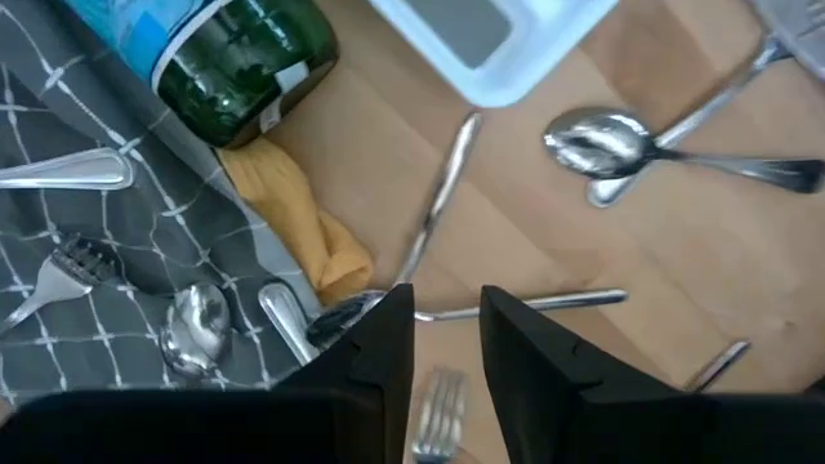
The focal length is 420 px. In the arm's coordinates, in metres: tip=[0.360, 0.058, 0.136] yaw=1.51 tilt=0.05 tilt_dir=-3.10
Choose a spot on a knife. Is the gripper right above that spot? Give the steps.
Knife: pixel (438, 212)
Where the gripper would land: (428, 187)
Offset right in the image ≈ 0.006 m
Offset up in the image ≈ -0.016 m
Image right, in the arm's axes = (cos(yaw), sin(yaw)) = (cos(1.51), sin(1.51)) = (0.061, 0.998)
Image up, in the arm's axes = (-sin(yaw), cos(yaw)) = (-0.998, 0.061)
Move = offset right · image right + offset up · image up = 0.006 · (0.061, 0.998) + (-0.016) · (-0.998, 0.061) = (0.016, 0.005) m
Target = tip + move = (0.360, 0.058) + (0.016, 0.005) = (0.376, 0.063) m
Distance to move = √(0.016² + 0.005²) = 0.017 m
Lined up (within 0.02 m)? 0.017 < 0.02, so yes
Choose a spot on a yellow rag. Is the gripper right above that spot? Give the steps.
Yellow rag: pixel (297, 221)
Where the gripper would land: (428, 187)
Offset right in the image ≈ -0.072 m
Offset up in the image ≈ -0.014 m
Image right, in the arm's axes = (cos(yaw), sin(yaw)) = (cos(1.51), sin(1.51)) = (0.061, 0.998)
Image up, in the arm's axes = (-sin(yaw), cos(yaw)) = (-0.998, 0.061)
Move = offset right · image right + offset up · image up = -0.072 · (0.061, 0.998) + (-0.014) · (-0.998, 0.061) = (0.010, -0.073) m
Target = tip + move = (0.360, 0.058) + (0.010, -0.073) = (0.370, -0.015) m
Distance to move = √(0.010² + (-0.073)²) = 0.074 m
Lined up (within 0.02 m)? 0.074 ≥ 0.02, so no
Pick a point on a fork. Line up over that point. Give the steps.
Fork: pixel (438, 400)
Where the gripper would land: (428, 187)
Offset right in the image ≈ 0.010 m
Offset up in the image ≈ -0.155 m
Image right, in the arm's axes = (cos(yaw), sin(yaw)) = (cos(1.51), sin(1.51)) = (0.061, 0.998)
Image up, in the arm's axes = (-sin(yaw), cos(yaw)) = (-0.998, 0.061)
Move = offset right · image right + offset up · image up = 0.010 · (0.061, 0.998) + (-0.155) · (-0.998, 0.061) = (0.155, 0.001) m
Target = tip + move = (0.360, 0.058) + (0.155, 0.001) = (0.515, 0.059) m
Distance to move = √(0.155² + 0.001²) = 0.155 m
Lined up before the move (within 0.02 m)? 0.155 ≥ 0.02, so no
